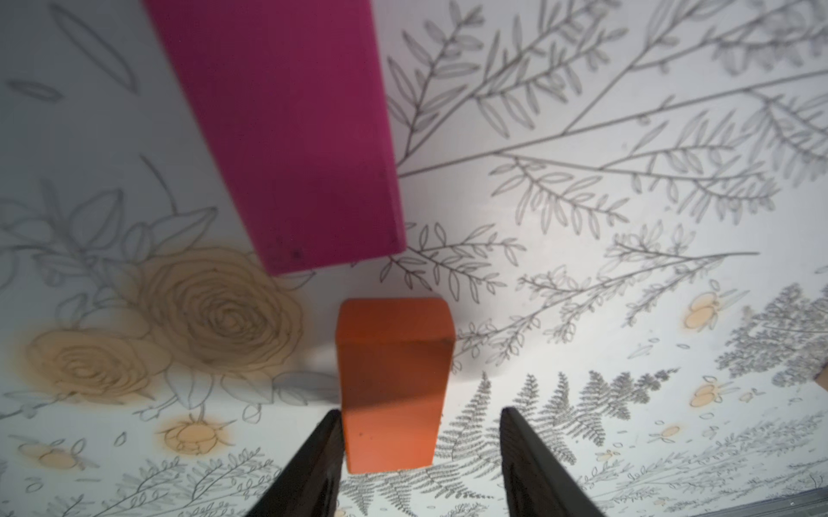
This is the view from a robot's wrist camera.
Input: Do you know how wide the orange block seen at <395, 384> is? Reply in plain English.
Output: About 1.2 inches.
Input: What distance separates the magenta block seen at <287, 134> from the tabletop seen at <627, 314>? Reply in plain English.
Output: I get 4.3 inches.
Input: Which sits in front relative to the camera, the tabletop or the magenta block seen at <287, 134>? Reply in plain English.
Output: The magenta block is in front.
